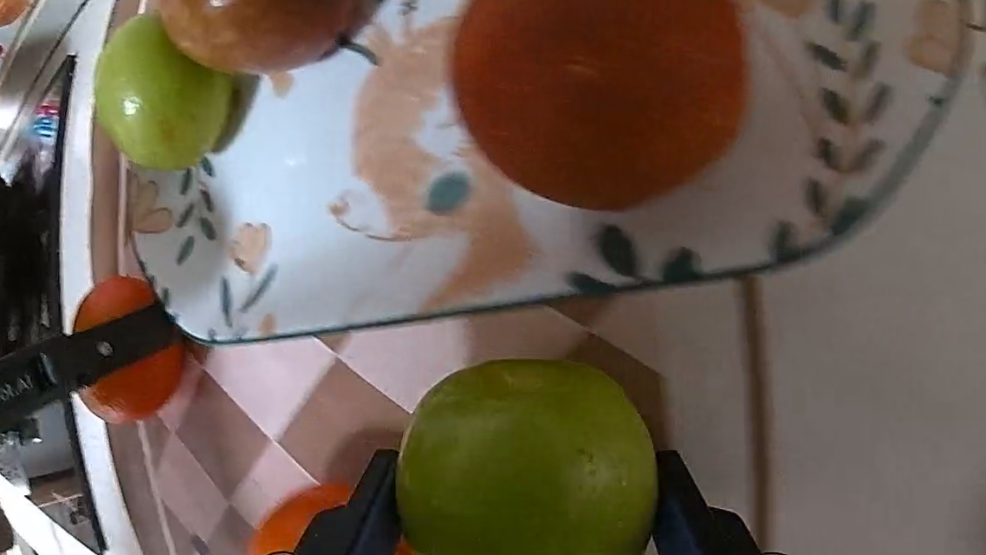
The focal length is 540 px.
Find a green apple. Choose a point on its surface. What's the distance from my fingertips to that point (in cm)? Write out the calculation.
Where the fingertips would meet: at (528, 472), depth ≈ 12.9 cm
Green apple: at (527, 492), depth ≈ 8.8 cm
Forward = object depth - fingertip depth = 8.8 - 12.9 = -4.1 cm
Right of the fingertips ≈ -0.1 cm
Down from the fingertips ≈ -0.8 cm
Distance = √(forward² + right² + down²) = √((-4.1)² + (-0.1)² + (-0.8)²) = 4.2 cm
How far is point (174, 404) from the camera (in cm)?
21.7
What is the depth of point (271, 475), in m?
0.19
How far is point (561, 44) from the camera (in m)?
0.07
